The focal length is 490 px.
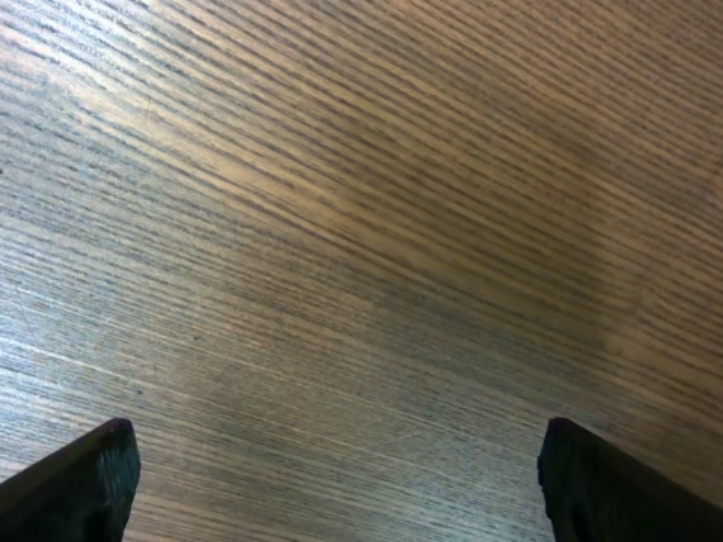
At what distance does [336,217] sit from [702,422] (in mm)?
137

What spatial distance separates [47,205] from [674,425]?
7.65 inches

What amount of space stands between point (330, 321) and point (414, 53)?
72 mm

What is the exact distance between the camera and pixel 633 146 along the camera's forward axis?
0.13m

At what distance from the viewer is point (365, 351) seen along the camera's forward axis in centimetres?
13.8

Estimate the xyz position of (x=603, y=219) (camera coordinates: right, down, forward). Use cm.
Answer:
(6.7, -1.4, 13.8)

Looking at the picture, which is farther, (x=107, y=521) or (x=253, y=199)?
(x=253, y=199)

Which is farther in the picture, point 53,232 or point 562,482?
point 53,232

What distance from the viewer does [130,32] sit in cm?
11.0

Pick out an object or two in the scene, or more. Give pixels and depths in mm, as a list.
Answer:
- table (314,181): 124 mm

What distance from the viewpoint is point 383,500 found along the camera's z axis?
15.2cm

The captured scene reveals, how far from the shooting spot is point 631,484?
0.230 ft

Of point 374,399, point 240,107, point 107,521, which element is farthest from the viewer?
point 374,399

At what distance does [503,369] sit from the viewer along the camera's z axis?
0.15 meters

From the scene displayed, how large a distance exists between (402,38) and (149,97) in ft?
0.20

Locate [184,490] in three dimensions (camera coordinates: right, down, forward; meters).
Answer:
(-0.052, 0.065, 0.141)

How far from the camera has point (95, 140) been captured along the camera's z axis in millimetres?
114

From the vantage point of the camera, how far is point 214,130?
0.387ft
